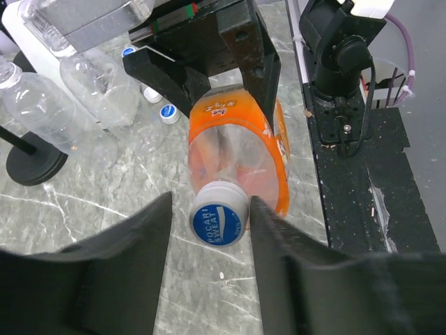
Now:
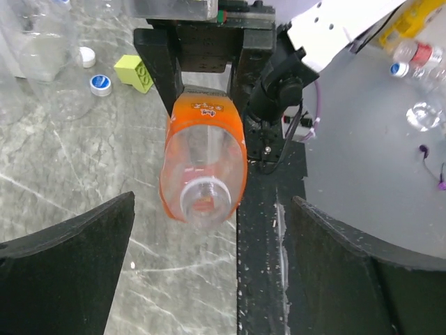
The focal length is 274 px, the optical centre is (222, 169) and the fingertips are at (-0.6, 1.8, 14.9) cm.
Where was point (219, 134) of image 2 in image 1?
[233, 131]
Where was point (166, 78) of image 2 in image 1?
[174, 91]
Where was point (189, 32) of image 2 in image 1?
[171, 39]
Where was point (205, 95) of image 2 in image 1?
[220, 95]
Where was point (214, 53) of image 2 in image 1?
[215, 48]
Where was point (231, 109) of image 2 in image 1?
[245, 101]
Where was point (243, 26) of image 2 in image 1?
[213, 10]
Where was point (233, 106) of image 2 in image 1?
[250, 96]
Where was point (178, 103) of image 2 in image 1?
[192, 112]
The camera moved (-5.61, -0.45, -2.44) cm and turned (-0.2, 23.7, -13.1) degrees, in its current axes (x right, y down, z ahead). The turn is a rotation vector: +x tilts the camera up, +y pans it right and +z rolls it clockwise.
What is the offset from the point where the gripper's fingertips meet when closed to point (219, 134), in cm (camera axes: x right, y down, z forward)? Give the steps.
Match in image 1: (233, 131)
Lens distortion: small
Without the rotation = (233, 131) rotated by (0.2, -23.7, 13.1) degrees = (125, 118)
Disparity in x = 125 - 219 = -94 px
Pixels from centre = 125 - 222 = -97 px
Depth = (focal length * move right - pixels from centre * move ahead) / disparity = (274 * (-5.61) - (-97) * (-2.44)) / (-94) = (-1537.14 - 236.68) / (-94) = -1773.82 / (-94) = 18.9 cm
Right of the camera = (x - centre x) * depth / focal length = (219 - 222) * 18.9 / 274 = -0.2 cm
Down from the camera = (y - centre y) * depth / focal length = (134 - 169) * 18.9 / 274 = -2.4 cm
Offset = (right, down, depth) - fingertips = (-0.2, -2.4, 18.9) - (-0.6, 1.8, 14.9) = (0.4, -4.2, 4.0) cm
Between the fingers? no
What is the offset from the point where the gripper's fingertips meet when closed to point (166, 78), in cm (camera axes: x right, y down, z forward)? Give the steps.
Match in image 1: (174, 91)
Lens distortion: small
Without the rotation = (174, 91) rotated by (0.2, -23.7, 13.1) degrees = (65, 52)
Disparity in x = 65 - 166 = -101 px
Pixels from centre = 65 - 222 = -157 px
Depth = (focal length * move right - pixels from centre * move ahead) / disparity = (274 * (-5.61) - (-157) * (-2.44)) / (-101) = (-1537.14 - 383.08) / (-101) = -1920.22 / (-101) = 19.0 cm
Right of the camera = (x - centre x) * depth / focal length = (166 - 222) * 19.0 / 274 = -3.9 cm
Down from the camera = (y - centre y) * depth / focal length = (78 - 169) * 19.0 / 274 = -6.3 cm
Offset = (right, down, depth) - fingertips = (-3.9, -6.3, 19.0) - (-0.6, 1.8, 14.9) = (-3.3, -8.1, 4.1) cm
Between the fingers? no
